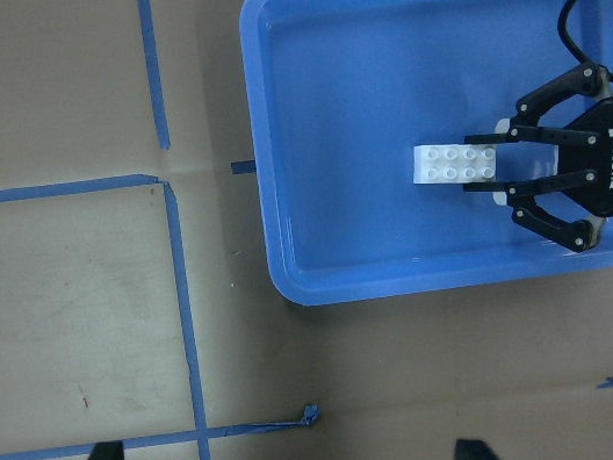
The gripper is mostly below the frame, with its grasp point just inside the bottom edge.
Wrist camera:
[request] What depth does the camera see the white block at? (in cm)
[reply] 45.3 cm.
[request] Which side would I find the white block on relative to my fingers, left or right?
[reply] Right.
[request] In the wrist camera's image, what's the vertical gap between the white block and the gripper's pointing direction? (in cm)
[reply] 9.9 cm up.
